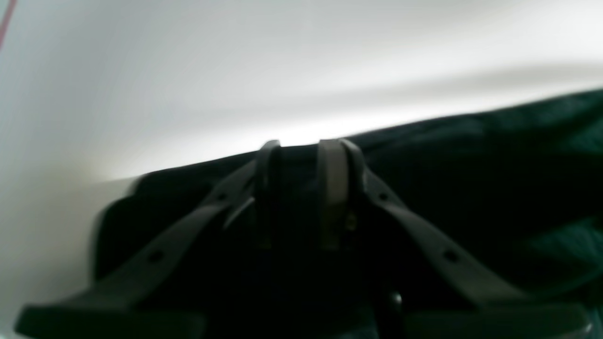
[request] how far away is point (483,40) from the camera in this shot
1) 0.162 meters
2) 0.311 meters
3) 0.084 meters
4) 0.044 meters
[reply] 1
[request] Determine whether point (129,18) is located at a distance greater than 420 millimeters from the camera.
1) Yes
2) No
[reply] 2
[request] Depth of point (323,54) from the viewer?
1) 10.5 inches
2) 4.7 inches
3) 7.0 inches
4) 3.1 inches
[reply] 3
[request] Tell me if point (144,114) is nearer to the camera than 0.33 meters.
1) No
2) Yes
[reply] 2
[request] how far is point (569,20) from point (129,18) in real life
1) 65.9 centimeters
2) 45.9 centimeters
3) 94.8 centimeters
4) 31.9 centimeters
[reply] 4
